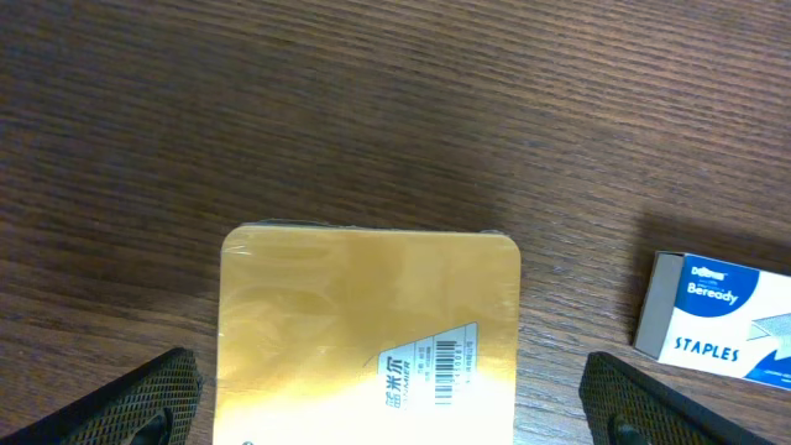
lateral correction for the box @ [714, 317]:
right
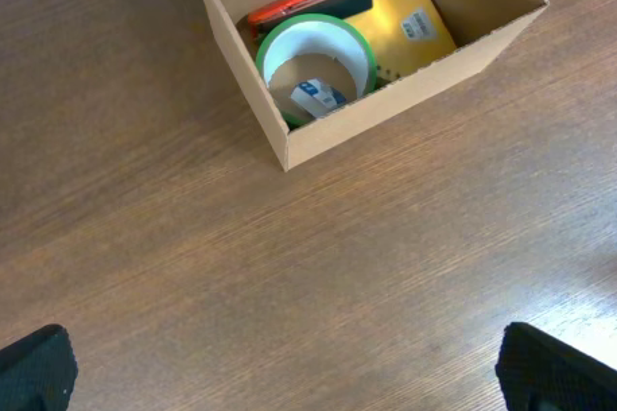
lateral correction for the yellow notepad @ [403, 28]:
right
